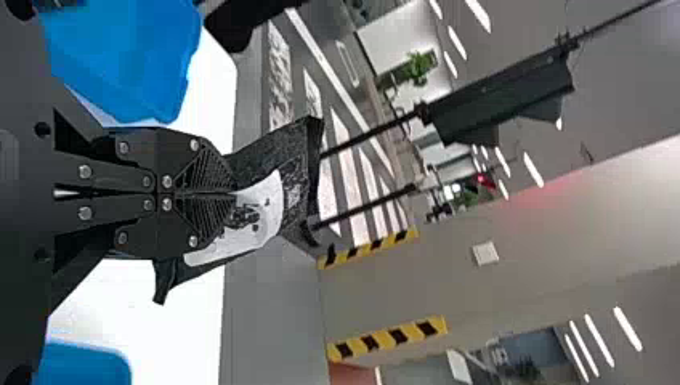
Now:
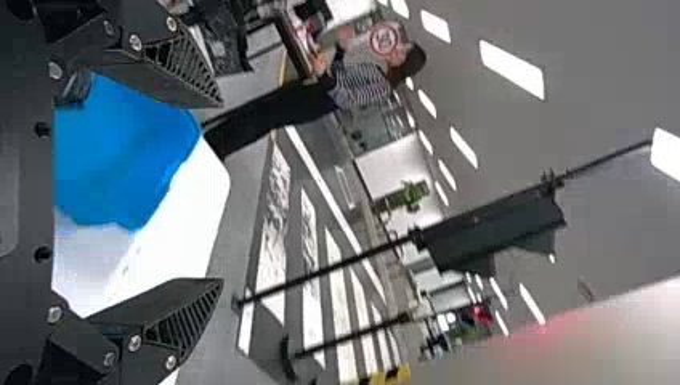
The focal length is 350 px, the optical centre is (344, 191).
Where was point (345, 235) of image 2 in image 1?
[351, 114]
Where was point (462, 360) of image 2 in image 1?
[464, 221]
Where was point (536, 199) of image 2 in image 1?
[547, 64]
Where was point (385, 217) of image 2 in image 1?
[391, 93]
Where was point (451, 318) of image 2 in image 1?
[456, 188]
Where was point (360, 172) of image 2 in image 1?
[362, 45]
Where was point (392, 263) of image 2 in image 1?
[399, 140]
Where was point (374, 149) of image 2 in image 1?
[377, 18]
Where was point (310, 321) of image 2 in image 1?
[324, 197]
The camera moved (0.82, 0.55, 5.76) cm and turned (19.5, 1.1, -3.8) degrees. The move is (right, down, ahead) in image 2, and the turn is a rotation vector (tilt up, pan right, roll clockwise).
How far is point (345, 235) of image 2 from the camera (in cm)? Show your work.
Match in image 1: (351, 114)
Lens distortion: small
Corrected for the turn = (351, 114) rotated by (-19.5, -1.1, 3.8) degrees = (345, 235)
Shift in x = 345 - 345 = 0 px, too small to triangulate
Depth by eye: about 610.8 cm
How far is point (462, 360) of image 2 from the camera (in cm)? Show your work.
Match in image 1: (464, 221)
Lens distortion: small
Corrected for the turn = (464, 221) rotated by (-19.5, -1.1, 3.8) degrees = (461, 358)
Shift in y = 358 - 360 = -2 px, too small to triangulate
Depth by eye: about 199.1 cm
